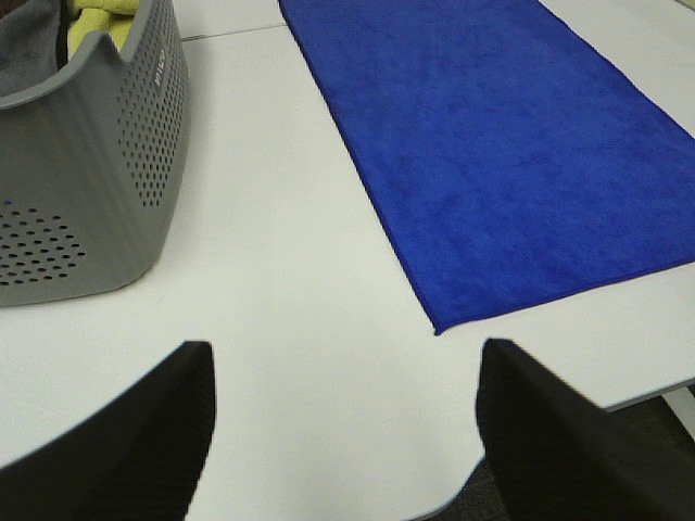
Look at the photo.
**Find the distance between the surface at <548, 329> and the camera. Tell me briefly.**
The surface at <548, 329> sits about 418 millimetres away.

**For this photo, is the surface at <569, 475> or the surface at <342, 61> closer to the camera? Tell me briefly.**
The surface at <569, 475> is closest.

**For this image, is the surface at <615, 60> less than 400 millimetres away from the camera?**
No.

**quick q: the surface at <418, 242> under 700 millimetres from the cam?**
Yes.

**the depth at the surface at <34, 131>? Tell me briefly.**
I'd say 313 millimetres.

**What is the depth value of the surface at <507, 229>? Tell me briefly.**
Somewhere near 478 millimetres.

